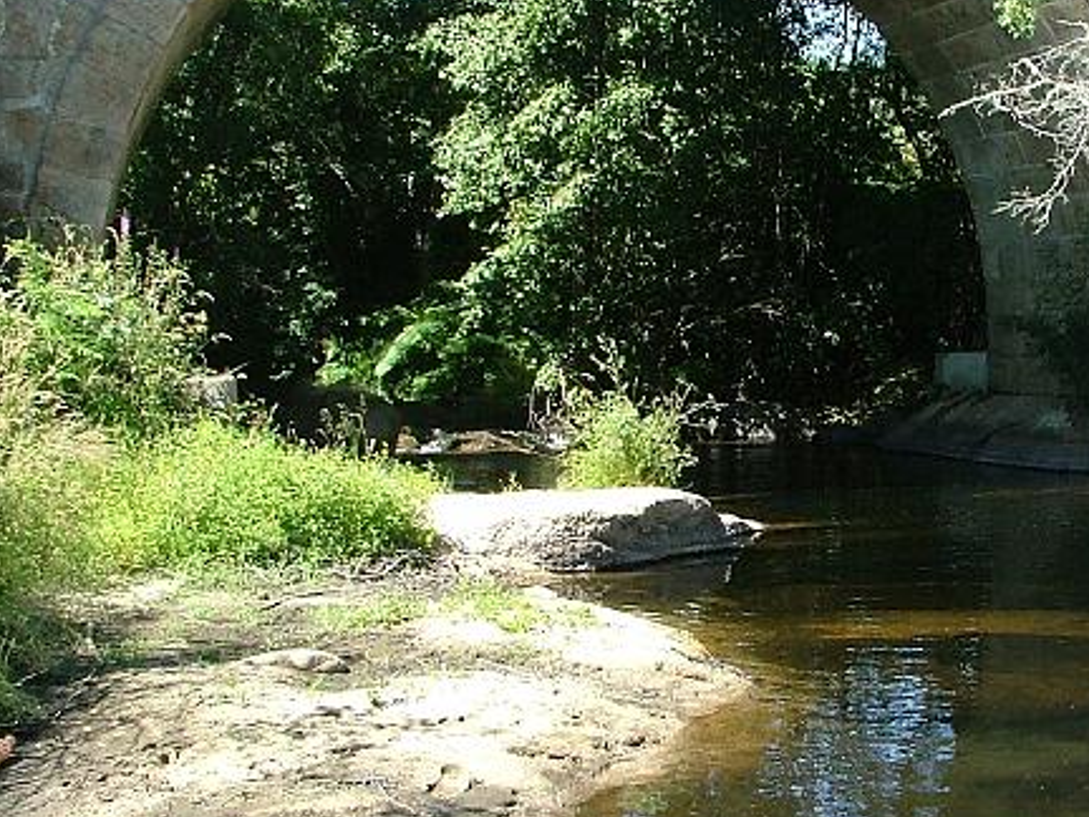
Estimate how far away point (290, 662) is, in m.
6.547
